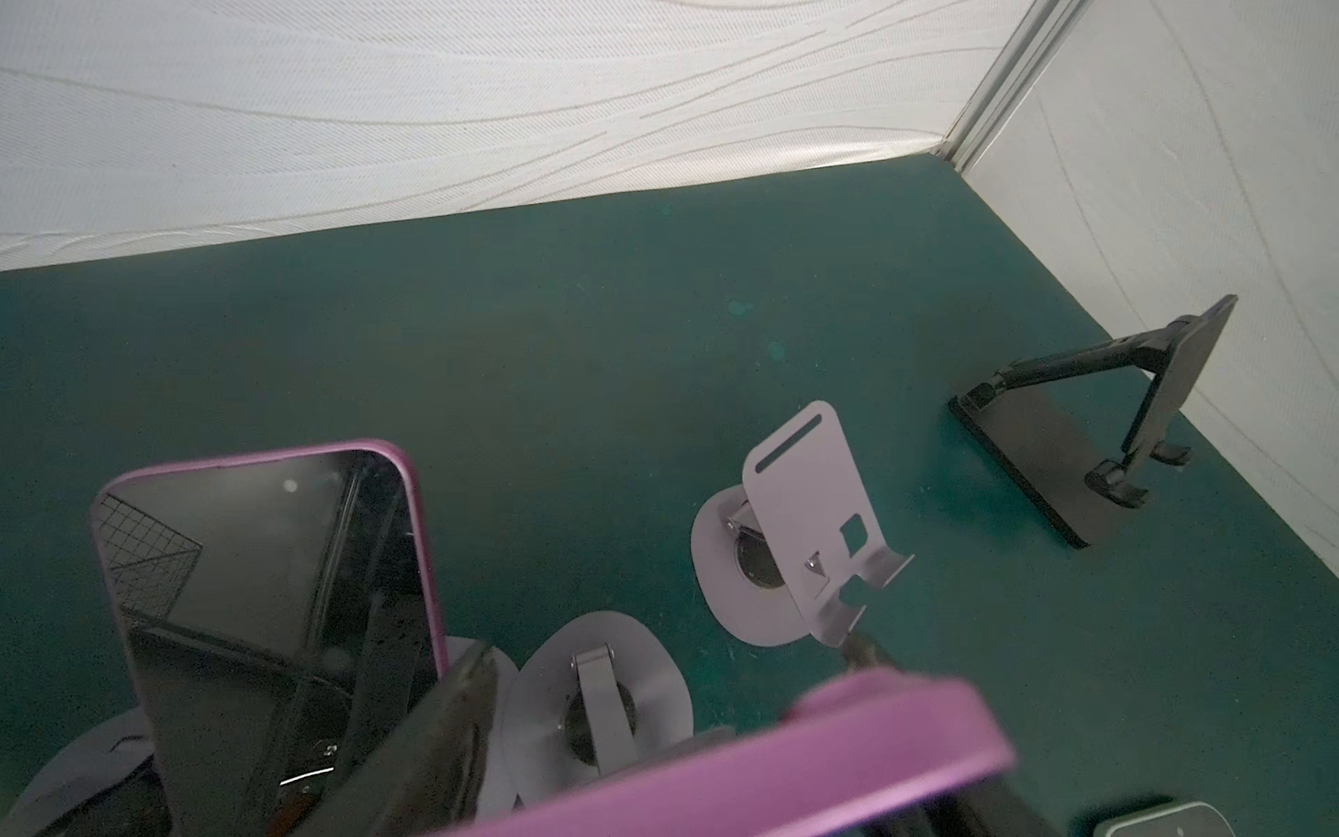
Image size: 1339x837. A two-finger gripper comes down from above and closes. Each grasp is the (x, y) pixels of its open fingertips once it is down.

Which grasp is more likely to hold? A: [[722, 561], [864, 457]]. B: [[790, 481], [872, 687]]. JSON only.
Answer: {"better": "A", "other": "finger_hits_object"}

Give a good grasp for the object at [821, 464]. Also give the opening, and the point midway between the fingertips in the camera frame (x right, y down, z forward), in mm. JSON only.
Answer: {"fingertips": [[740, 595], [871, 482]], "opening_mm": 88, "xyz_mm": [69, 56, 216]}

